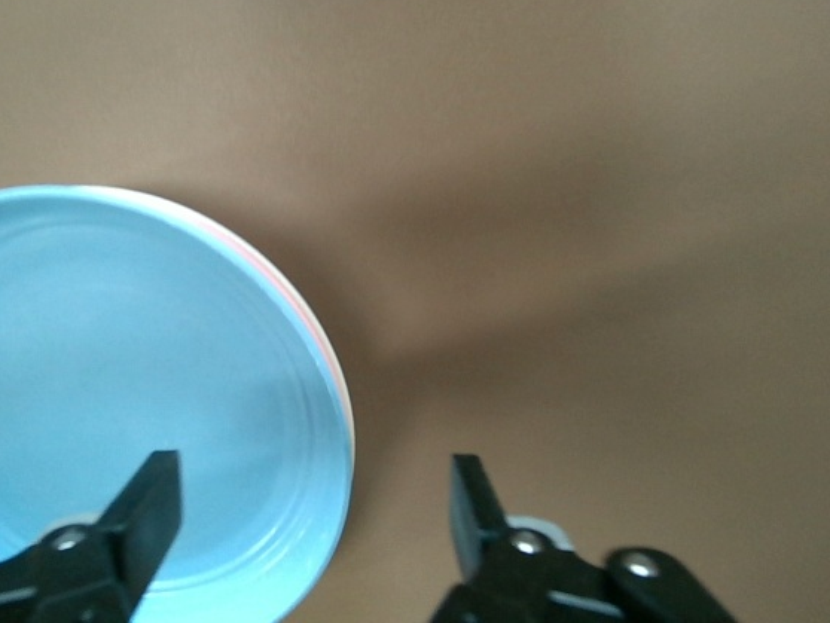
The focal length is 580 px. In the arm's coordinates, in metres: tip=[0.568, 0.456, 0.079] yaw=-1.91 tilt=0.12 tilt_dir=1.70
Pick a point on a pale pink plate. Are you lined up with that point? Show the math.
Pale pink plate: at (335, 372)
Spot straight below the gripper: (342, 403)
Error right in the picture ≈ -0.003 m
Error up in the picture ≈ 0.011 m
Picture right, in the arm's axes = (cos(yaw), sin(yaw)) = (cos(-1.91), sin(-1.91)) = (-0.333, -0.943)
Picture up, in the arm's axes = (-sin(yaw), cos(yaw)) = (0.943, -0.333)
Move = error right × picture right + error up × picture up = -0.003 × (-0.333, -0.943) + 0.011 × (0.943, -0.333) = (0.011, -0.001) m
Target = tip + move = (0.568, 0.456) + (0.011, -0.001) = (0.579, 0.455) m
Distance to move = √(0.011² + (-0.001)²) = 0.011 m
Lined up (within 0.02 m)? 0.011 < 0.02, so yes
